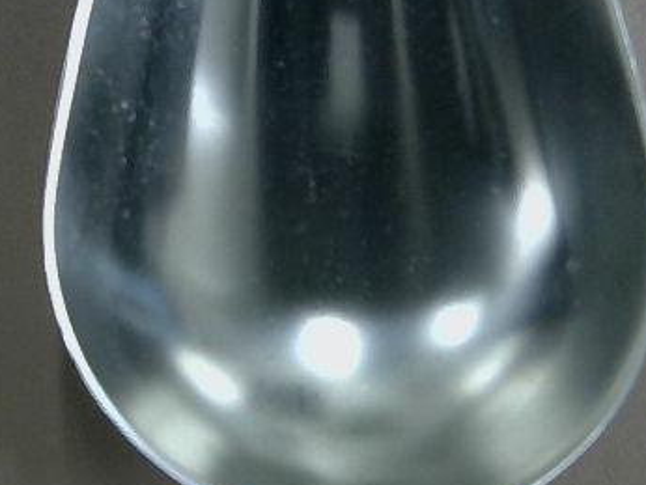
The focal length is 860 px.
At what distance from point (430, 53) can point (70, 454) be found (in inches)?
4.35

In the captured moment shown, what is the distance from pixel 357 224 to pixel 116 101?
0.176 ft

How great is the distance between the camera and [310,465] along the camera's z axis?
0.157 meters

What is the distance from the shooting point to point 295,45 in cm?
17.2

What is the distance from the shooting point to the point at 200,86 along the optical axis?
0.553 ft

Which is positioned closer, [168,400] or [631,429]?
[168,400]

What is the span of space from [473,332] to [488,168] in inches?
1.29

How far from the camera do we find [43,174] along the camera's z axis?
6.80 inches

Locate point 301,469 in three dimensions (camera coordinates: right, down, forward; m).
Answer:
(-0.004, 0.040, 0.156)

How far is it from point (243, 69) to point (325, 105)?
0.059ft

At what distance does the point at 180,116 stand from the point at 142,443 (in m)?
0.062

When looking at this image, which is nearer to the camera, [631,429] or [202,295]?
[202,295]

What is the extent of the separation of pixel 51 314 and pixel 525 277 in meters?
0.096

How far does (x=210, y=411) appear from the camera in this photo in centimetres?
16.1

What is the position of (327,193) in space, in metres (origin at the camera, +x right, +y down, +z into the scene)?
(0.001, -0.010, 0.172)

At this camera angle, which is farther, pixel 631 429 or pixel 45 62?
pixel 631 429

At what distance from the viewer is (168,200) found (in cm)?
16.7

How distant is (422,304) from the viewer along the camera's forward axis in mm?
173

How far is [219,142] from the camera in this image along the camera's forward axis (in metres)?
0.169

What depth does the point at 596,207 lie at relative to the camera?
0.183 meters

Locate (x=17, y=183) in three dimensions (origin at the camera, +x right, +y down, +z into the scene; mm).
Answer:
(-63, -12, 172)
